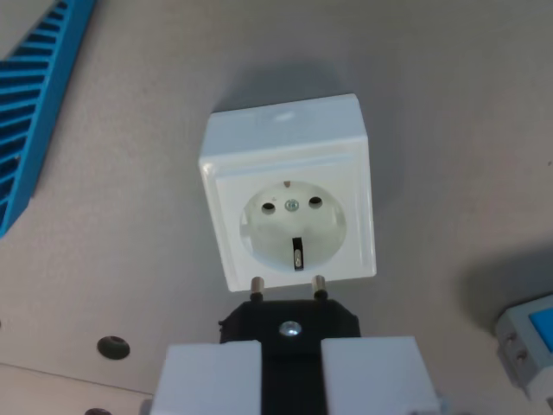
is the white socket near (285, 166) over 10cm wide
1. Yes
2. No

2

